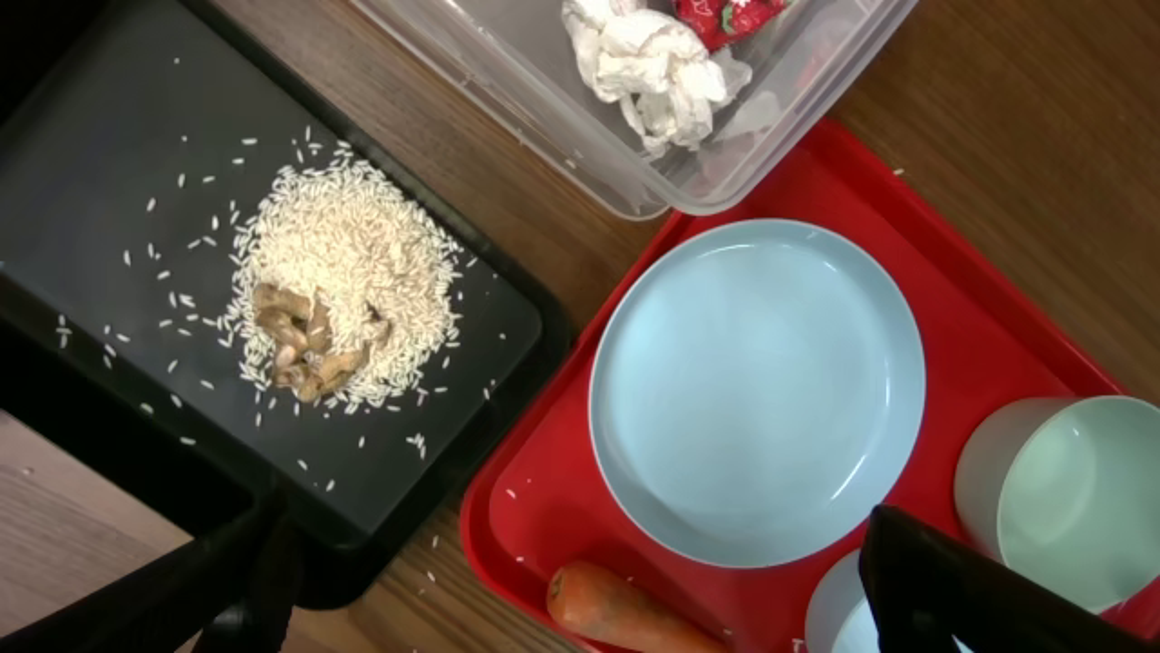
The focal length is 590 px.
**Suppose the picture is drawn on a screen starting at its top row. Which shows up first, the white tissue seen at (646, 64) or the carrot?**
the white tissue

**If I poke the light blue plate seen at (758, 372) on its right side, will it slide toward the centre of the photo?**
yes

**If a gradient fades the image to black at its top edge, which of the white tissue or the carrot would be dimmed more?**
the white tissue

